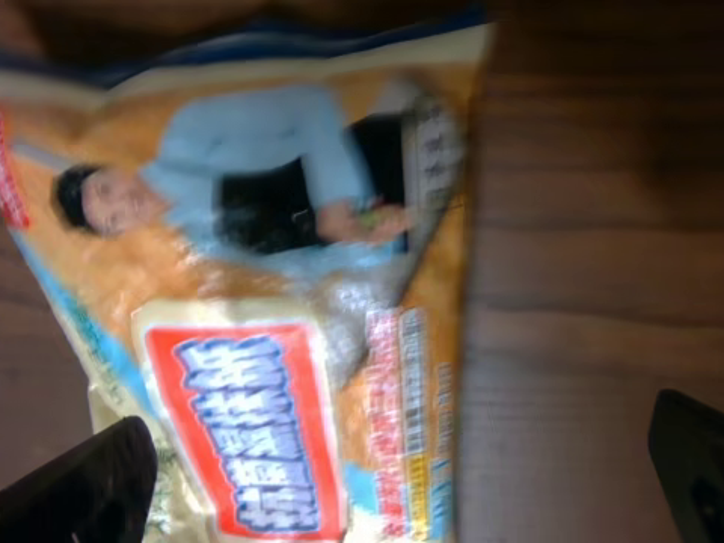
Operator: What's the camera depth reading for the bag at (255, 302) (inches)? No need to be exact.
Robot: approx. 5 inches
Operator: What's the camera depth reading for pixel (646, 329) (inches)? No need to be exact.
Robot: approx. 6 inches
Operator: What's the camera depth reading for pixel (199, 302) (inches)? No need to be exact.
Robot: approx. 5 inches
Operator: What's the camera depth reading for pixel (696, 198) (inches)? No need to be exact.
Robot: approx. 5 inches
Operator: What's the camera depth reading for pixel (484, 257) (inches)? No need to be exact.
Robot: approx. 6 inches
